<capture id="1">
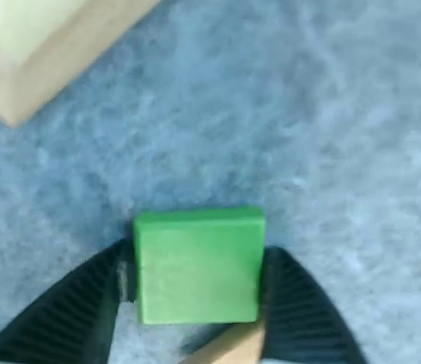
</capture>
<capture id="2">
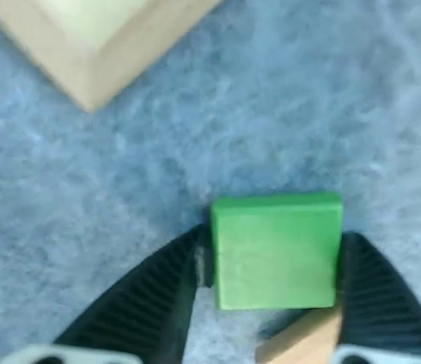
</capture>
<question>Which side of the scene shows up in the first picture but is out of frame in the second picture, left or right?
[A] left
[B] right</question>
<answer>B</answer>
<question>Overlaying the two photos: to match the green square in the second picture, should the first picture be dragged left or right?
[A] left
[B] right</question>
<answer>B</answer>
